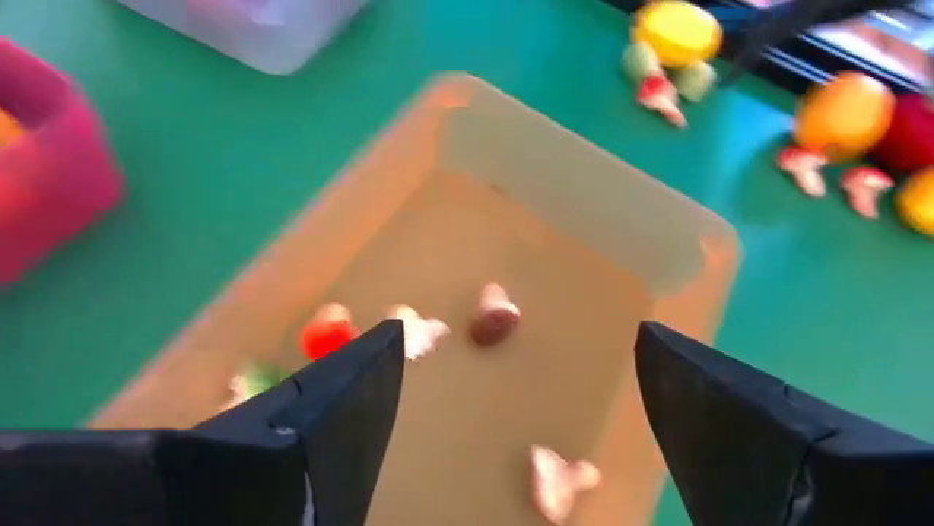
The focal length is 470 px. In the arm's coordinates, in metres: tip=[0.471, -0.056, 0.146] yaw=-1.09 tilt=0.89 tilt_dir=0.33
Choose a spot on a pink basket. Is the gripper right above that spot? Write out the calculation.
Pink basket: at (60, 174)
Where the gripper would land: (435, 454)
Gap right in the image ~ -0.195 m
Gap up in the image ~ 0.115 m
Image right, in the arm's axes = (cos(yaw), sin(yaw)) = (cos(-1.09), sin(-1.09)) = (0.462, -0.887)
Image up, in the arm's axes = (-sin(yaw), cos(yaw)) = (0.887, 0.462)
Move = gap right * image right + gap up * image up = -0.195 * (0.462, -0.887) + 0.115 * (0.887, 0.462) = (0.012, 0.226) m
New position = tip + move = (0.471, -0.056) + (0.012, 0.226) = (0.483, 0.170) m
Distance to move = sqrt(0.012**2 + 0.226**2) = 0.226 m
Lined up (within 0.02 m)? 0.226 >= 0.02, so no
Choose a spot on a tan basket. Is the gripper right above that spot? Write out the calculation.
Tan basket: at (482, 197)
Where the gripper would land: (435, 454)
Gap right in the image ~ 0.022 m
Gap up in the image ~ 0.160 m
Image right, in the arm's axes = (cos(yaw), sin(yaw)) = (cos(-1.09), sin(-1.09)) = (0.462, -0.887)
Image up, in the arm's axes = (-sin(yaw), cos(yaw)) = (0.887, 0.462)
Move = gap right * image right + gap up * image up = 0.022 * (0.462, -0.887) + 0.160 * (0.887, 0.462) = (0.152, 0.054) m
New position = tip + move = (0.471, -0.056) + (0.152, 0.054) = (0.623, -0.002) m
Distance to move = sqrt(0.152**2 + 0.054**2) = 0.161 m
Lined up (within 0.02 m)? 0.161 >= 0.02, so no
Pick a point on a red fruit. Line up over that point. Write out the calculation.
Red fruit: at (902, 154)
Where the gripper would land: (435, 454)
Gap right in the image ~ 0.353 m
Gap up in the image ~ 0.224 m
Image right, in the arm's axes = (cos(yaw), sin(yaw)) = (cos(-1.09), sin(-1.09)) = (0.462, -0.887)
Image up, in the arm's axes = (-sin(yaw), cos(yaw)) = (0.887, 0.462)
Move = gap right * image right + gap up * image up = 0.353 * (0.462, -0.887) + 0.224 * (0.887, 0.462) = (0.362, -0.210) m
New position = tip + move = (0.471, -0.056) + (0.362, -0.210) = (0.833, -0.266) m
Distance to move = sqrt(0.362**2 + (-0.210)**2) = 0.419 m
Lined up before the move (within 0.02 m)? 0.419 >= 0.02, so no
